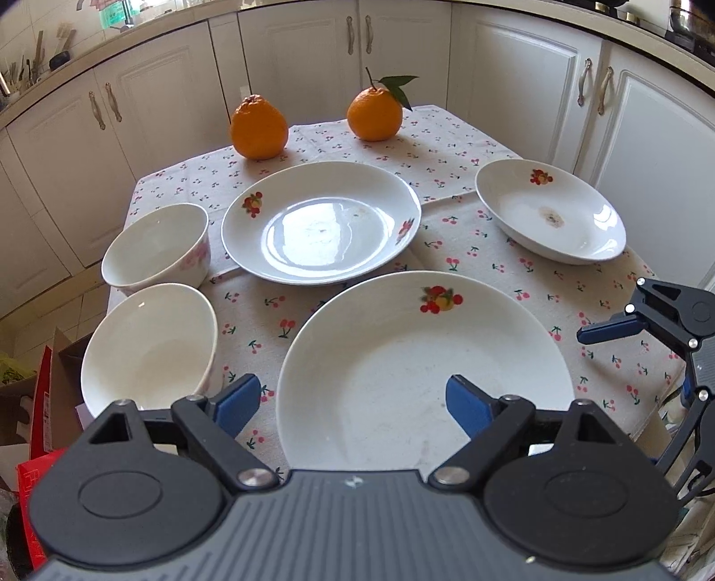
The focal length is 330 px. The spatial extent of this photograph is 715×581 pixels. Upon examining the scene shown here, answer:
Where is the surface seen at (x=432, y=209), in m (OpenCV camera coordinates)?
(0.083, -0.097, 0.339)

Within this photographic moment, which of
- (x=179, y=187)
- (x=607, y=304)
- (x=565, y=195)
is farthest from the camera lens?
(x=179, y=187)

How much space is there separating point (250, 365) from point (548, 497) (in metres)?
0.22

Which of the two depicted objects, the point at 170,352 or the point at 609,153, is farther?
the point at 609,153

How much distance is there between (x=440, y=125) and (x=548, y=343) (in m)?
0.44

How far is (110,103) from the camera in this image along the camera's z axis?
2.193ft

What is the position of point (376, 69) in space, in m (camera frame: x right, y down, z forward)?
(0.079, -0.811, 0.961)

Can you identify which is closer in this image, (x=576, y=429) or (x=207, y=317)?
(x=576, y=429)

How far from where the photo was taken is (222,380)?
21.8 centimetres

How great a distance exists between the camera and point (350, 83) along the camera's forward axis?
975 millimetres

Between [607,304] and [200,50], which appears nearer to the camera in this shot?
[607,304]

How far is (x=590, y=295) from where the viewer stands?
25.7cm

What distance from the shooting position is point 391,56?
937 mm

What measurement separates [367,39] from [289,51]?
26.7 centimetres

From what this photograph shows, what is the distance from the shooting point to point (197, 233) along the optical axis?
11.14 inches

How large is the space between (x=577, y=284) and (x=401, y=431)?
8.67 inches

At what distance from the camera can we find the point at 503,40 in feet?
2.40

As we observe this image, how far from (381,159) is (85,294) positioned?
4.404 ft

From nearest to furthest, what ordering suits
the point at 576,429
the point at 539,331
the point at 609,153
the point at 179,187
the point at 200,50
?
the point at 576,429 → the point at 539,331 → the point at 179,187 → the point at 609,153 → the point at 200,50

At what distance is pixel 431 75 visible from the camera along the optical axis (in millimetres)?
1038

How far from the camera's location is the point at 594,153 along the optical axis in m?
0.67

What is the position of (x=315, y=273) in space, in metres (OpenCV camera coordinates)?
(-0.033, -0.023, 0.283)

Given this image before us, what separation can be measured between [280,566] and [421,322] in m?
0.21
